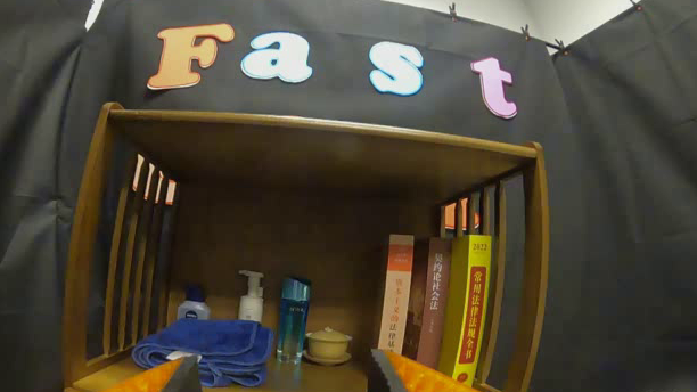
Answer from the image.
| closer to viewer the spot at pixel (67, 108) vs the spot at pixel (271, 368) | The spot at pixel (271, 368). |
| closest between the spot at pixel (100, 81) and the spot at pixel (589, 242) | The spot at pixel (100, 81). |
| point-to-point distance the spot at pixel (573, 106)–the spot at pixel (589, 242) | 76.7cm. |
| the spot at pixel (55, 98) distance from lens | 95.5cm. |
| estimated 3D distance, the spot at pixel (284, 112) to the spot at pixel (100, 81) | 69.9cm. |
